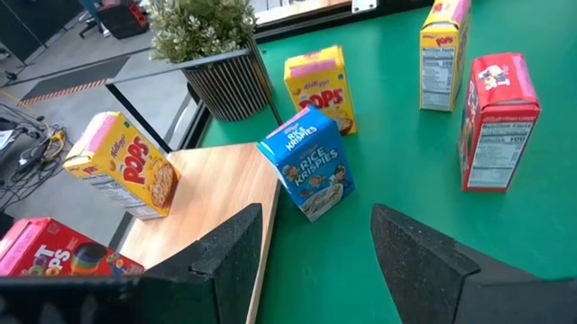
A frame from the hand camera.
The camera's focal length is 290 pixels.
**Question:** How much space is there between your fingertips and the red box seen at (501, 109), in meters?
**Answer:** 0.212 meters

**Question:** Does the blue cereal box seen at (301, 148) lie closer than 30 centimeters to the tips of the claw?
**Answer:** Yes

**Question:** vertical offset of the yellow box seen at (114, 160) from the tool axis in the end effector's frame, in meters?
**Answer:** Down 0.046 meters

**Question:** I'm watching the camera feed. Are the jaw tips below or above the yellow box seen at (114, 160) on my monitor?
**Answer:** Below

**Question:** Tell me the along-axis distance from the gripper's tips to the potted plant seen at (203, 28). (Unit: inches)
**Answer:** 13.9 inches

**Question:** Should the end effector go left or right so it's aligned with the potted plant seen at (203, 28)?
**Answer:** Left

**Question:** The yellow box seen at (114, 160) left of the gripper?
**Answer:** Yes

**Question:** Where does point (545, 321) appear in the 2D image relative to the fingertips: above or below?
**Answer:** Below

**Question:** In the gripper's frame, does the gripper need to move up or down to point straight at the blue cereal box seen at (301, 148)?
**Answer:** Down

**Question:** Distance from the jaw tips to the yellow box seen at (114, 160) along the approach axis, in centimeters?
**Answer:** 19.7 centimeters

